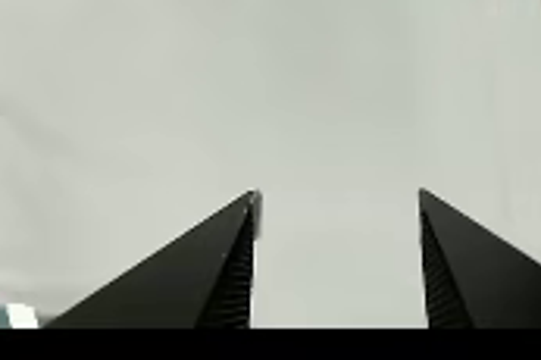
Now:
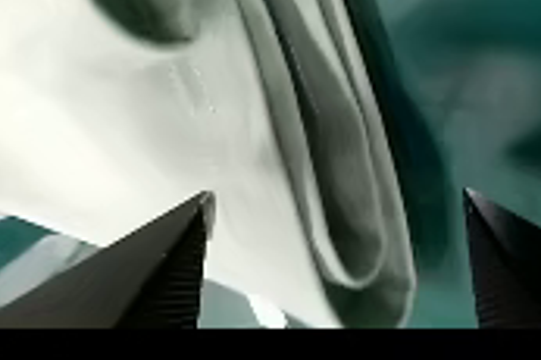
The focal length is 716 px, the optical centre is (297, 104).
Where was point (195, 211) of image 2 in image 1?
on the gripper
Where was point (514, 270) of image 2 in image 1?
on the gripper
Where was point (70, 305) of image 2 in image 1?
on the gripper
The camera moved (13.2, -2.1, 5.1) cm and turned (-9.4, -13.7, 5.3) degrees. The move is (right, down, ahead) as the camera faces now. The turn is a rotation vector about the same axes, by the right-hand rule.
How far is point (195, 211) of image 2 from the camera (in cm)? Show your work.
Match in image 1: it moves with the camera, so can't triangulate
Depth: about 15.3 cm
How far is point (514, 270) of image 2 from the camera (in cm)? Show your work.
Match in image 1: it moves with the camera, so can't triangulate
Depth: about 14.2 cm
